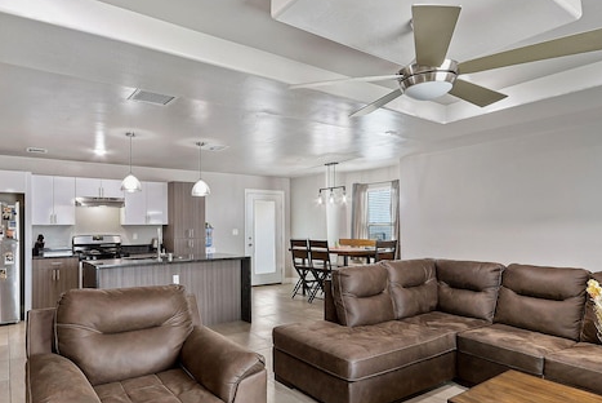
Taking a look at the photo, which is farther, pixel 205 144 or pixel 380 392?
pixel 205 144

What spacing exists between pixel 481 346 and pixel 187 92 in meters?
3.07

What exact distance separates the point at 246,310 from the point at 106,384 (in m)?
3.30

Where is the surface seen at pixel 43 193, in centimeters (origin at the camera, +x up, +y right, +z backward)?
(13, -396, -560)

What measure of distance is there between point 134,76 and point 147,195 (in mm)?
4324

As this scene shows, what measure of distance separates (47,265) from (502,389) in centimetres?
585

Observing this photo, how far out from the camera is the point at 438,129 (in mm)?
4597

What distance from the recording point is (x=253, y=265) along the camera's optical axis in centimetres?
838

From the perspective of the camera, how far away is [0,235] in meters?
4.88

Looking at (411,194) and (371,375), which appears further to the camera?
(411,194)

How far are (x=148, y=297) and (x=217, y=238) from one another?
5486 mm

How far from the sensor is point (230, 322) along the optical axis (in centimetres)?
528

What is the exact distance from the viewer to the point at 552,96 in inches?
140

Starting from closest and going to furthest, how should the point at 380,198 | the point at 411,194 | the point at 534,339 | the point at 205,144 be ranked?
1. the point at 534,339
2. the point at 205,144
3. the point at 411,194
4. the point at 380,198

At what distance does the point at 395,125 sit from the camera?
4.36 m

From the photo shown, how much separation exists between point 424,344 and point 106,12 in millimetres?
3120

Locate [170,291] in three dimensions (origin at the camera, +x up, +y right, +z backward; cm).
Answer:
(-61, -90, -256)

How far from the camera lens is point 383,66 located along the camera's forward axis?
307cm

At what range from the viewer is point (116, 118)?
3.90 meters

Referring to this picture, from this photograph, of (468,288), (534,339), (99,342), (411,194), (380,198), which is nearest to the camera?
(99,342)

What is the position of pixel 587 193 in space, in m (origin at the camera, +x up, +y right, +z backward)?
(0.08, 3.11, -4.57)

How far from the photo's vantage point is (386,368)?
9.21 feet

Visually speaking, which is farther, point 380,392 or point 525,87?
point 525,87
